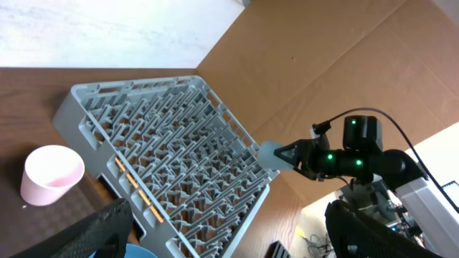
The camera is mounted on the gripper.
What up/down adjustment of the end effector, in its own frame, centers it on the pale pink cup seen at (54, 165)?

Down 15.0 cm.

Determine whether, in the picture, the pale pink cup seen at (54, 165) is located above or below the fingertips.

Above.

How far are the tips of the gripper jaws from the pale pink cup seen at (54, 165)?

41.3 cm.

